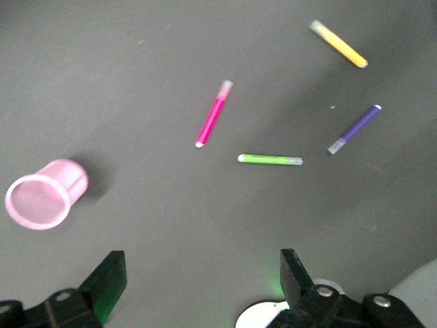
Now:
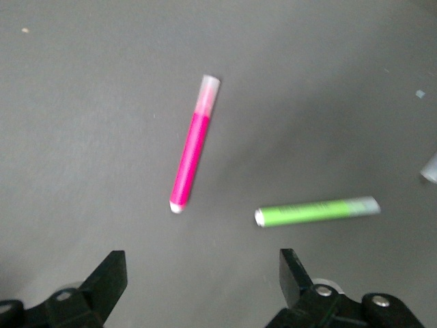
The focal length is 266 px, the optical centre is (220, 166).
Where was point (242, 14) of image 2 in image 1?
[249, 51]
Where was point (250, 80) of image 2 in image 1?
[248, 86]
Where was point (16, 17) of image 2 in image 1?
[137, 34]
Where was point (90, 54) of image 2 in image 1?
[170, 58]
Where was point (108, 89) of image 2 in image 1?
[175, 77]
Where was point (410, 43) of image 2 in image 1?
[331, 80]
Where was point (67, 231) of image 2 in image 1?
[139, 149]
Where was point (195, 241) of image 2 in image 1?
[205, 165]
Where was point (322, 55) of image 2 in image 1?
[286, 79]
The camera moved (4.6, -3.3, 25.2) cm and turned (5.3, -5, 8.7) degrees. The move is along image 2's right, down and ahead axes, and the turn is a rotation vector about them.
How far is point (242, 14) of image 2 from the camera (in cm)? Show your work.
Same point in image 1: (249, 51)
Lens distortion: small
Corrected for the turn = (249, 51) rotated by (-5.3, 5, -8.7) degrees = (256, 73)
Disparity in y = 73 − 14 = 59 px
Pixels from centre = 73 − 166 = -93 px
Depth = (focal length × move down − pixels from centre × move ahead) / disparity = (266 × (-3.3) − (-93) × 25.2) / 59 = (-877.8 − (-2343.6)) / 59 = 1465.8 / 59 = 24.8 cm
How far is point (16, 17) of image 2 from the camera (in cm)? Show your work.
Same point in image 1: (137, 34)
Lens distortion: small
Corrected for the turn = (137, 34) rotated by (-5.3, 5, -8.7) degrees = (149, 77)
Disparity in x = 149 − 16 = 133 px
Pixels from centre = 149 − 220 = -71 px
Depth = (focal length × move right − pixels from centre × move ahead) / disparity = (266 × 4.6 − (-71) × 25.2) / 133 = (1223.6 − (-1789.2)) / 133 = 3012.8 / 133 = 22.7 cm
